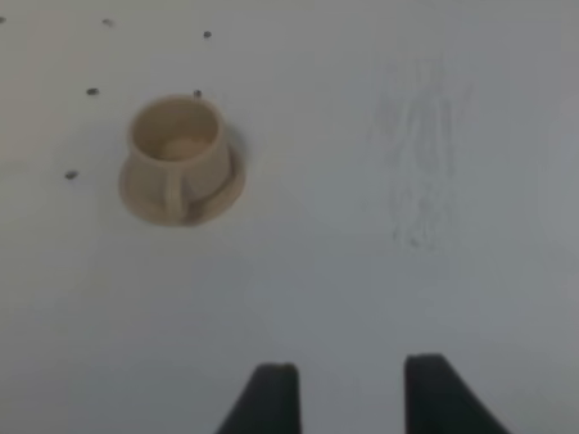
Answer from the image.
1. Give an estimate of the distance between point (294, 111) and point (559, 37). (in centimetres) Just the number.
19.9
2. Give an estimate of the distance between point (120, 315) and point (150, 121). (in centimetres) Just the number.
10.9
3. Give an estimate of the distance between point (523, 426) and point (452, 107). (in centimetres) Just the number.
21.7
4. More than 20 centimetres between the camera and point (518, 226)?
Yep.
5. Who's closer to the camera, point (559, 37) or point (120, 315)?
point (120, 315)
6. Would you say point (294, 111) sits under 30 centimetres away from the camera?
Nope.
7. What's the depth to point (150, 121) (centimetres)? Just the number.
43.6
